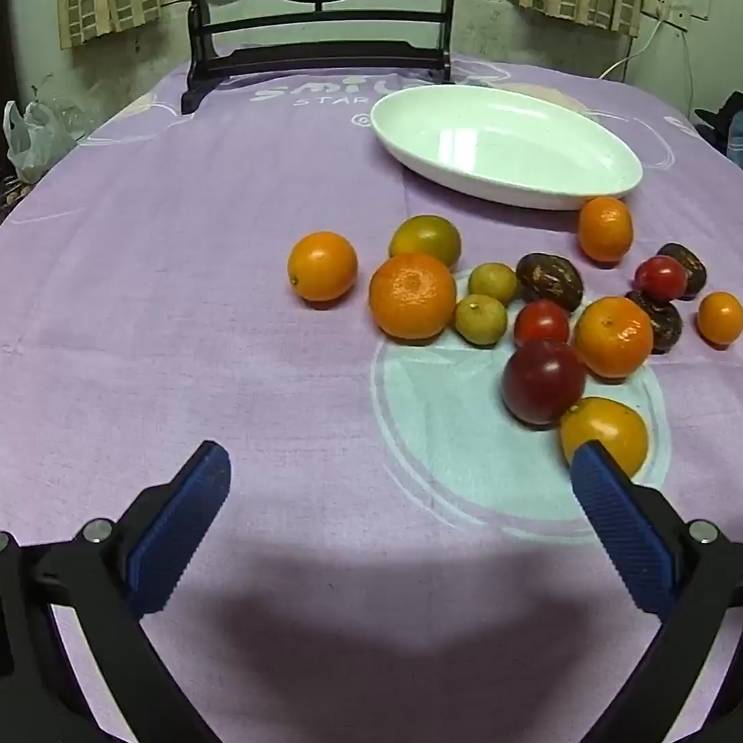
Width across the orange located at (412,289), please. 4.3 centimeters.
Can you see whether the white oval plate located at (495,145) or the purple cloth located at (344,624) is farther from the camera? The white oval plate.
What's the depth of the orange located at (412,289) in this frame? 19.9 centimeters.
